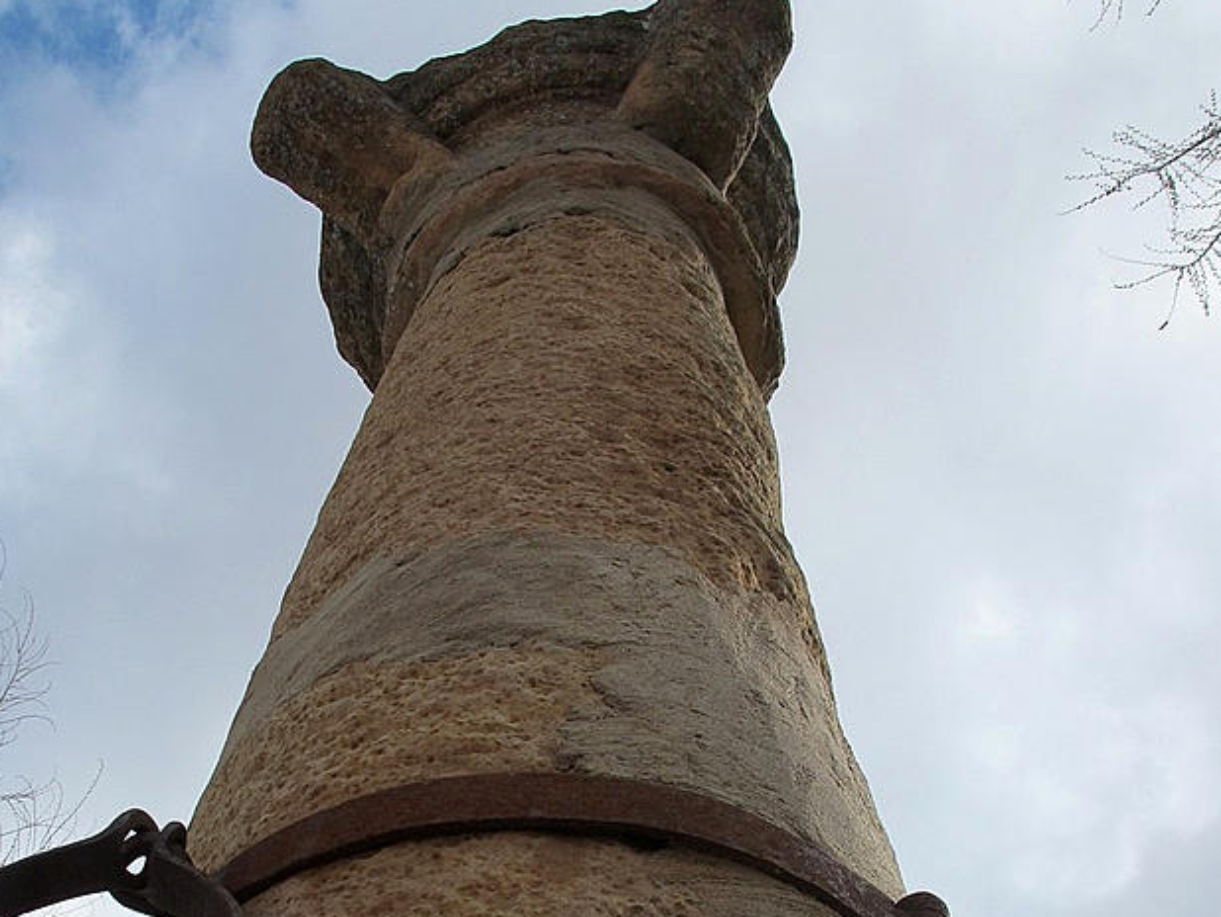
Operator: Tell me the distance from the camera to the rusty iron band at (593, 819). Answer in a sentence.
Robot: The distance from the camera to the rusty iron band at (593, 819) is 3.7 feet.
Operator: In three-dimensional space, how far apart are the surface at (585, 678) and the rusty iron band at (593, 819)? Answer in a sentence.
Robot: The distance separating the surface at (585, 678) and the rusty iron band at (593, 819) is roughly 0.4 feet.
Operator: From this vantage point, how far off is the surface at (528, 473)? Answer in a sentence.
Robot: Looking through the camera, the surface at (528, 473) is about 4.6 feet away.
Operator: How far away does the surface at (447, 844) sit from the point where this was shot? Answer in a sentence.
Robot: The surface at (447, 844) appears at a camera distance of 3.7 feet.
